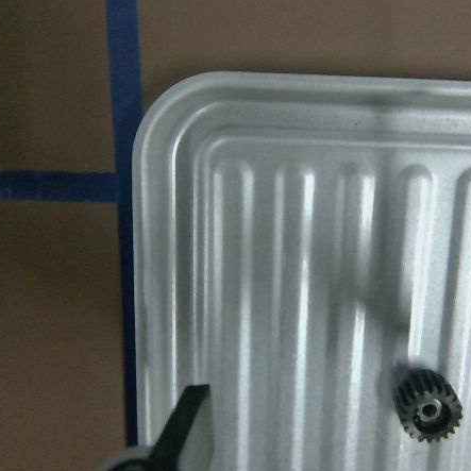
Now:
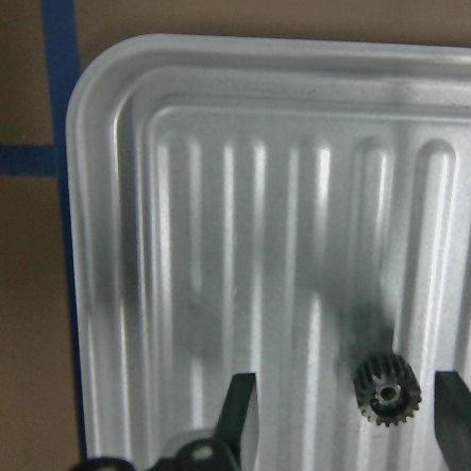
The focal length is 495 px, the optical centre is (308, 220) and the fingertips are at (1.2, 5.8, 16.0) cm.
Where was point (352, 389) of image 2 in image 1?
[393, 406]
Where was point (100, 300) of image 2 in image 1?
[156, 319]
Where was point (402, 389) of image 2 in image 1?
[443, 406]
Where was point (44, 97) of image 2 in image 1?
[108, 128]
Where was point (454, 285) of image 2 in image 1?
out of view
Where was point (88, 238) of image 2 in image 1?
[148, 260]
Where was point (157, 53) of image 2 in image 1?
[218, 89]
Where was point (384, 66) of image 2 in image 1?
[426, 99]
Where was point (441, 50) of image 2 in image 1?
out of view
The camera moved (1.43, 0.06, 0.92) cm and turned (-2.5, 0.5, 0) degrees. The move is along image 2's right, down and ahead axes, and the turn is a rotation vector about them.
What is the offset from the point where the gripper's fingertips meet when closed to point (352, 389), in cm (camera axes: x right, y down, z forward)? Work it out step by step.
Same point in image 1: (393, 406)
Lens distortion: small
Without the rotation = (393, 406) rotated by (2.5, -0.5, 0) degrees = (387, 381)
Shift in x = 387 − 352 = 35 px
Pixels from centre = 387 − 308 = 79 px
Depth = (focal length × move right − pixels from centre × move ahead) / shift = (495 × 1.43 − 79 × 0.92) / 35 = (707.85 − 72.68) / 35 = 635.17 / 35 = 18.1 cm
Right of the camera = (x − centre x) × depth / focal length = (352 − 308) × 18.1 / 495 = 1.6 cm
Down from the camera = (y − centre y) × depth / focal length = (389 − 220) × 18.1 / 495 = 6.2 cm
Offset = (right, down, depth) − fingertips = (1.6, 6.2, 18.1) − (1.2, 5.8, 16.0) = (0.4, 0.4, 2.1) cm
Between the fingers? no
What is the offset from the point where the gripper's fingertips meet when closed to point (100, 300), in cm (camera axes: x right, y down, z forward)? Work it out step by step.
Same point in image 1: (156, 319)
Lens distortion: small
Without the rotation = (156, 319) rotated by (2.5, -0.5, 0) degrees = (152, 297)
Shift in x = 152 − 100 = 52 px
Pixels from centre = 152 − 308 = -156 px
Depth = (focal length × move right − pixels from centre × move ahead) / shift = (495 × 1.43 − (-156) × 0.92) / 52 = (707.85 − (-143.52)) / 52 = 851.37 / 52 = 16.4 cm
Right of the camera = (x − centre x) × depth / focal length = (100 − 308) × 16.4 / 495 = -6.9 cm
Down from the camera = (y − centre y) × depth / focal length = (300 − 220) × 16.4 / 495 = 2.7 cm
Offset = (right, down, depth) − fingertips = (-6.9, 2.7, 16.4) − (1.2, 5.8, 16.0) = (-8.1, -3.1, 0.4) cm
Between the fingers? no
